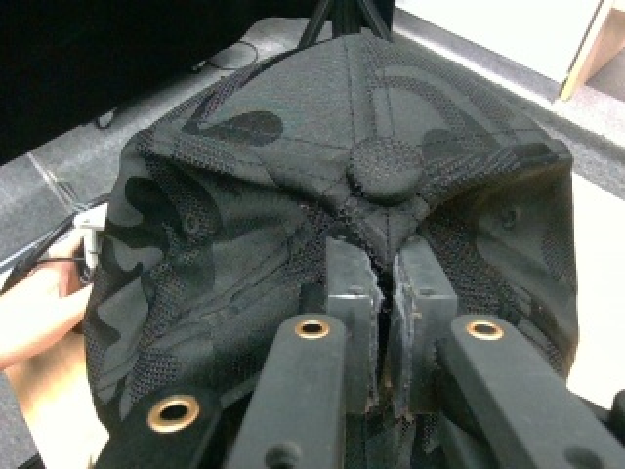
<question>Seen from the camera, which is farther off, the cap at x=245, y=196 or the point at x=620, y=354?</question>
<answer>the point at x=620, y=354</answer>
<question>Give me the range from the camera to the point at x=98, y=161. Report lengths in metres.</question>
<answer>1.43 m</answer>
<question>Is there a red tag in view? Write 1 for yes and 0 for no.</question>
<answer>0</answer>
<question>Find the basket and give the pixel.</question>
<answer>not in view</answer>
